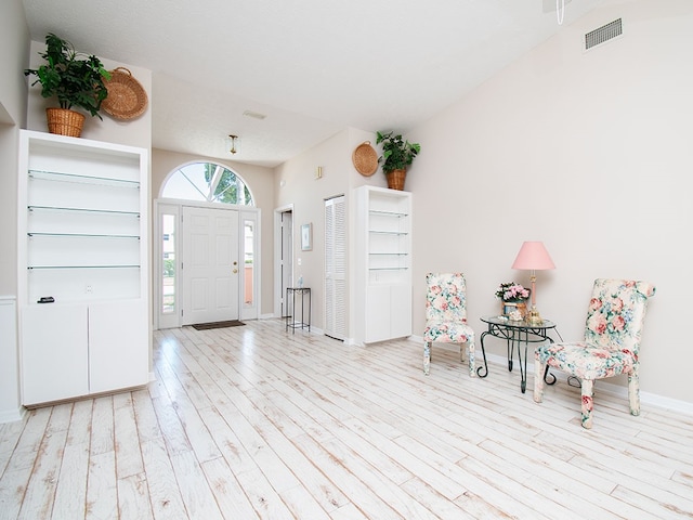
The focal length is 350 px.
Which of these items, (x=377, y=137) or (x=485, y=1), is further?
(x=377, y=137)

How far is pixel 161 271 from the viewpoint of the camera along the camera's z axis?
567 centimetres

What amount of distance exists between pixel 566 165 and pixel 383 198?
225 cm

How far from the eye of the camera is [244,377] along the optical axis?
3.35 m

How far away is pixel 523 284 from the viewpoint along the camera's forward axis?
11.8ft

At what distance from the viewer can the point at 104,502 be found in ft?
5.36

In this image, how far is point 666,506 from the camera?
1.61 meters

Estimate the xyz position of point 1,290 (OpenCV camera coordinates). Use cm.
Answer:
(-245, 22, 246)

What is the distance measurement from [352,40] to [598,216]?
2670 mm

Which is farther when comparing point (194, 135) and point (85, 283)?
point (194, 135)

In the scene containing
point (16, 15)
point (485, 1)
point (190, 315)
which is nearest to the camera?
point (16, 15)

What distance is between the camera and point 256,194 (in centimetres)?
661

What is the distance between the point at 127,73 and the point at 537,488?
4292 mm

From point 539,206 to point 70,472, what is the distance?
4.10 meters

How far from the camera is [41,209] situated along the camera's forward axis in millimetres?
2762

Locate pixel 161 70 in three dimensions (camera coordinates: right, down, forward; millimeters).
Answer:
(-1774, -1815, 3324)

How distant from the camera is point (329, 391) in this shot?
3012 millimetres

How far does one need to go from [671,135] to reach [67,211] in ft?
15.8

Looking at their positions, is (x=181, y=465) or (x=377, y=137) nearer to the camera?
(x=181, y=465)

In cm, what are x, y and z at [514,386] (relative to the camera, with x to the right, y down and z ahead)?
(152, 114, 313)

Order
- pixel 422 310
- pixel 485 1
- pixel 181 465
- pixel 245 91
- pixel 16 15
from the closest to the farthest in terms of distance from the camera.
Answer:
pixel 181 465
pixel 16 15
pixel 485 1
pixel 245 91
pixel 422 310

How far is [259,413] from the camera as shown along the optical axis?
2578 millimetres

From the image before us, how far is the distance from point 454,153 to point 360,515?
3.87 meters
